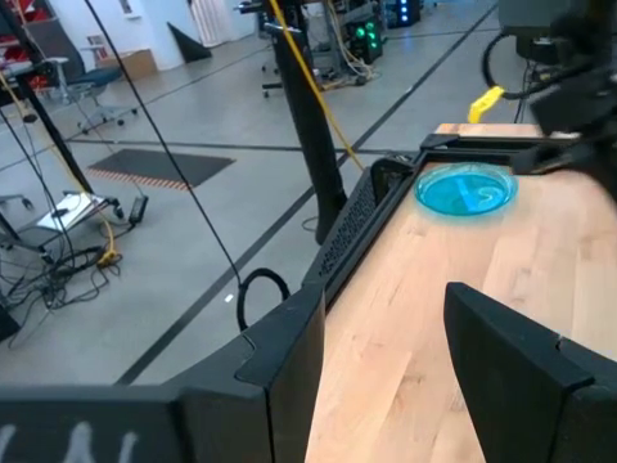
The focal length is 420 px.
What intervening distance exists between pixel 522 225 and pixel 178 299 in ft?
5.884

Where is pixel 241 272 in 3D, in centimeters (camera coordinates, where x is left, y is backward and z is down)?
(32.8, -210.6, 20.1)

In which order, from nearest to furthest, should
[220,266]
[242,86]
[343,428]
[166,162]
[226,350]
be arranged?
[226,350] → [343,428] → [220,266] → [166,162] → [242,86]

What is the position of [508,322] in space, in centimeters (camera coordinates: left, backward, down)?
(-3.9, -7.7, 1.8)

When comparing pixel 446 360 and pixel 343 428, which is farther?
pixel 446 360

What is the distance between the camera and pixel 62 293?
7.595 feet

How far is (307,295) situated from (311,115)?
168.9 centimetres

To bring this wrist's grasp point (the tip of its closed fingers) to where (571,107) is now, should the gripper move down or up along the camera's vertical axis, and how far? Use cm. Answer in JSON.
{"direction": "up", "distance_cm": 11.0}

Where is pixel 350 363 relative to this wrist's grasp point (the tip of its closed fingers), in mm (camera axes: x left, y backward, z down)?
(-23, -316, 115)

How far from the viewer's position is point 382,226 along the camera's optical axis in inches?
23.90

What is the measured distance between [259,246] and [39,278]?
4.039 feet

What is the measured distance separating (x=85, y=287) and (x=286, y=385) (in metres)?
2.552

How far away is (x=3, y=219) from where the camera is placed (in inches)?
104.48

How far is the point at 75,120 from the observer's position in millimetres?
5154

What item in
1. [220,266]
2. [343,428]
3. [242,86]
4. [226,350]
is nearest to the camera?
[226,350]

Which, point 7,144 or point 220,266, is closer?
point 220,266

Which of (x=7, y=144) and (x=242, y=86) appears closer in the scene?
(x=7, y=144)

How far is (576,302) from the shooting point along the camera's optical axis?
0.413 m

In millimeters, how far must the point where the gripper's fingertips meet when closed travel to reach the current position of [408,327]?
357

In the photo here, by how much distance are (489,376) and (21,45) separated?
2.812m

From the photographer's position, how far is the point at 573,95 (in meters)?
0.280

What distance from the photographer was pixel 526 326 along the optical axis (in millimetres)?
75

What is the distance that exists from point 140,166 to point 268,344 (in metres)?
3.915

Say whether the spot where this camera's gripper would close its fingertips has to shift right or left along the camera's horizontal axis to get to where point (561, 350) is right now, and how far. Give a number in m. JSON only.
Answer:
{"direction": "right", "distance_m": 0.021}

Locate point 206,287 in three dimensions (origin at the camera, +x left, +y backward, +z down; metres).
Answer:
(0.490, -2.075, 0.272)

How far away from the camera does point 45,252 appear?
2.547m

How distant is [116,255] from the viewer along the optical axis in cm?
250.9
